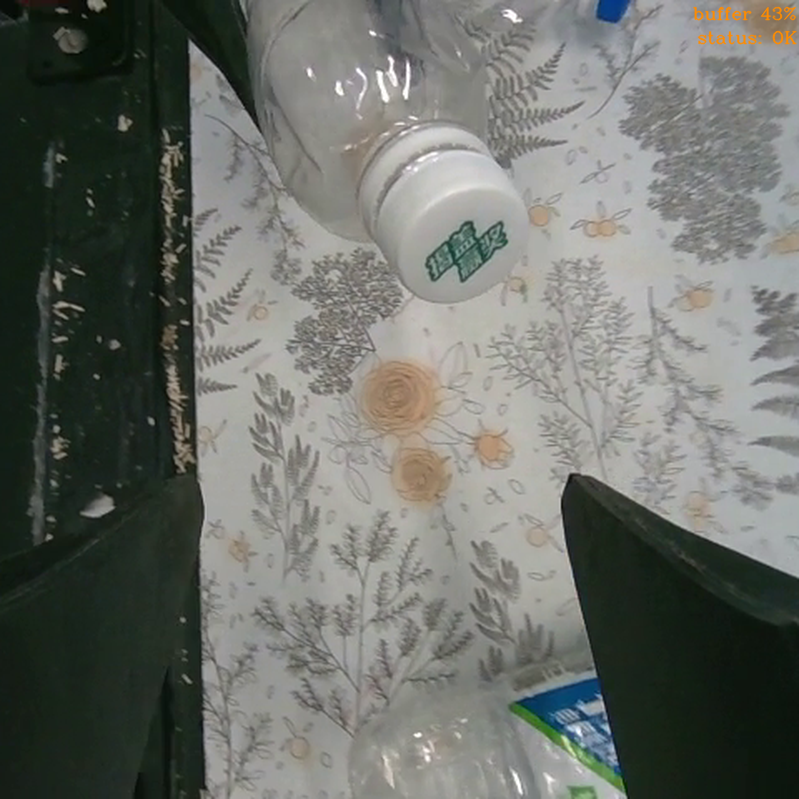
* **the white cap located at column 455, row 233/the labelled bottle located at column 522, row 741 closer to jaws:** white cap
